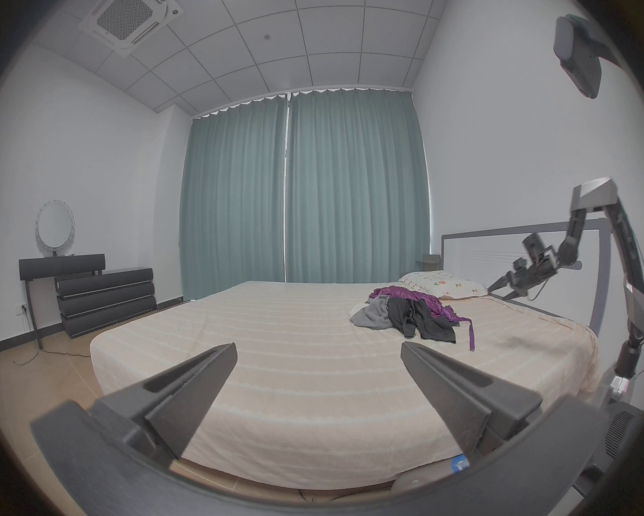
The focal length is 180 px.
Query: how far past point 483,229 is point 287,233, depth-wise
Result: approx. 1.02 m
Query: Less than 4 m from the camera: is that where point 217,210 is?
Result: yes
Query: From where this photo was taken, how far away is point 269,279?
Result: approx. 2.09 m
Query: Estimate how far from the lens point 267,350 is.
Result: approx. 0.53 m
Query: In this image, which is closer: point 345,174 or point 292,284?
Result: point 292,284
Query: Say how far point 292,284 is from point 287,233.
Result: approx. 0.68 m
